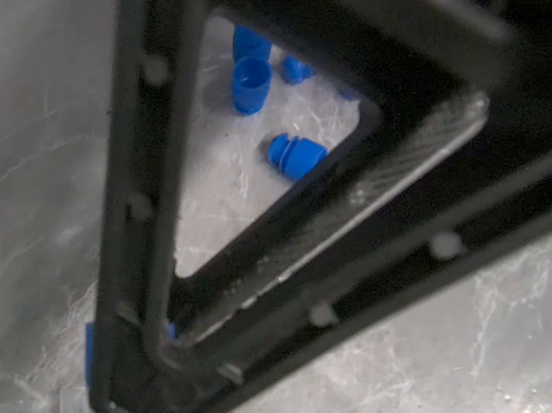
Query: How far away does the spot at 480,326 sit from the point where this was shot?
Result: About 8.1 inches.
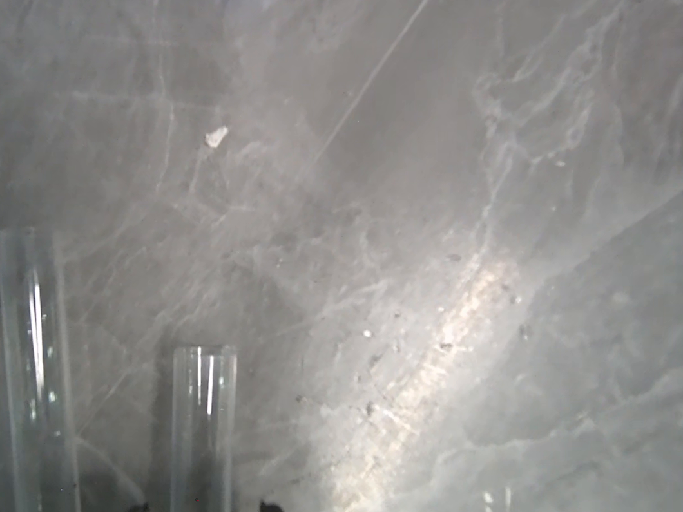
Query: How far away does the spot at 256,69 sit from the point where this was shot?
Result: About 4.4 inches.
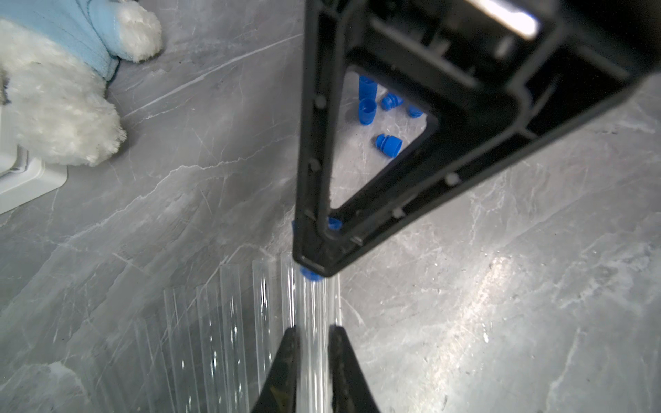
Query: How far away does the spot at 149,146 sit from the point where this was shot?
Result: About 9.6 inches.
